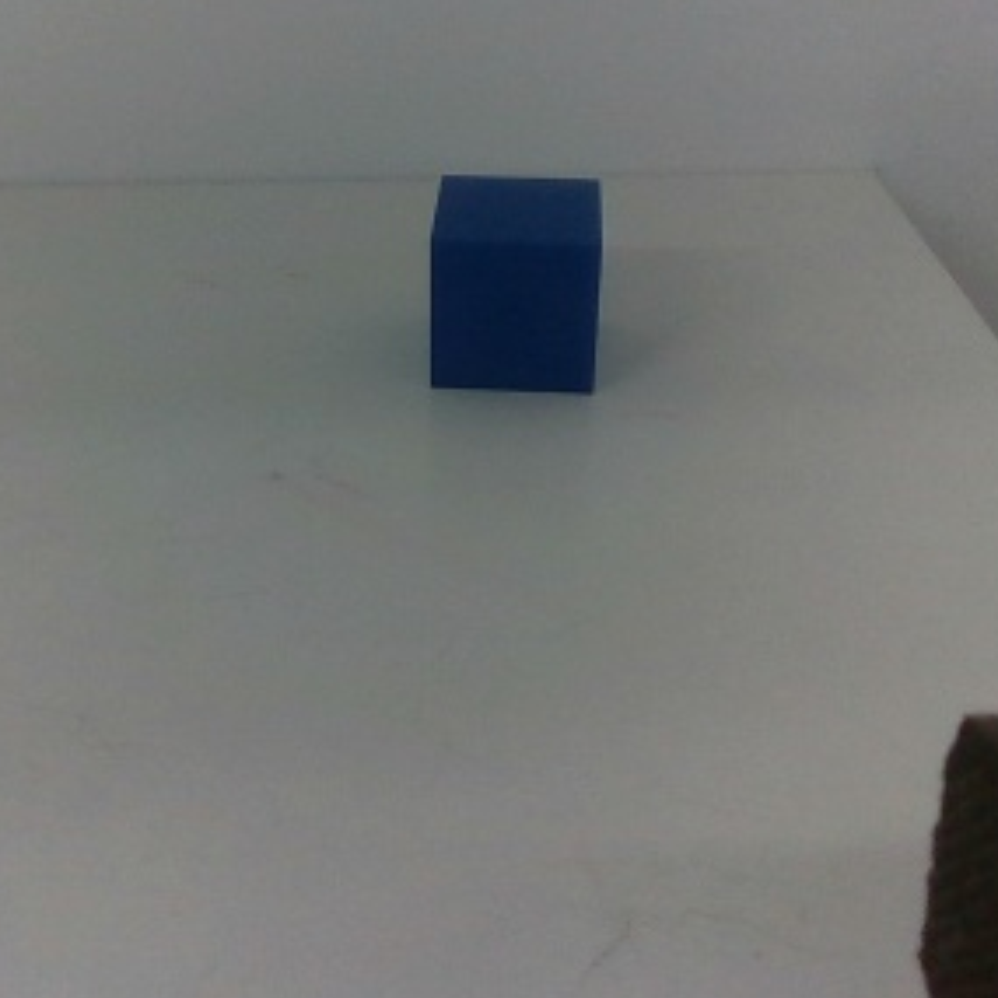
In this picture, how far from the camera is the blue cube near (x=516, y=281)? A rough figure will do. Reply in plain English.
The camera is separated from the blue cube near (x=516, y=281) by 18in.
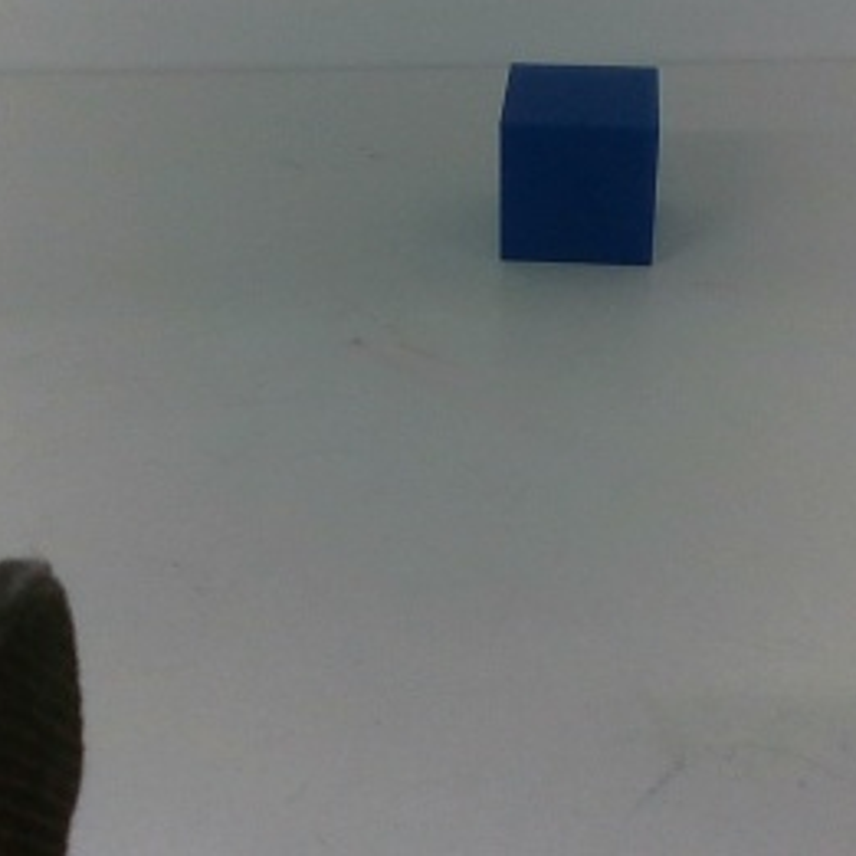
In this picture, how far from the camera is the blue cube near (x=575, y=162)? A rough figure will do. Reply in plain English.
The camera is separated from the blue cube near (x=575, y=162) by 18in.
